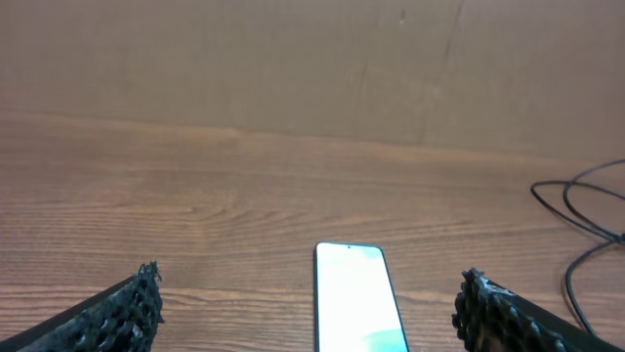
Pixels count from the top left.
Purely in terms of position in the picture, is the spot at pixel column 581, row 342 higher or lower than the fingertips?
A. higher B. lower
B. lower

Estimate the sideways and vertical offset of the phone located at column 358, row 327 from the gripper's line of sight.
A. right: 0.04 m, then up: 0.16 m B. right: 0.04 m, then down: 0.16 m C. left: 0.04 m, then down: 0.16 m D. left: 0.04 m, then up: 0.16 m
B. right: 0.04 m, then down: 0.16 m

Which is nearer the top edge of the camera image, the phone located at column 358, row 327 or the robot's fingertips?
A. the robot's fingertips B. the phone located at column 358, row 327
A. the robot's fingertips

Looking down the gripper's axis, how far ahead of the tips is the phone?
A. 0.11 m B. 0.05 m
A. 0.11 m

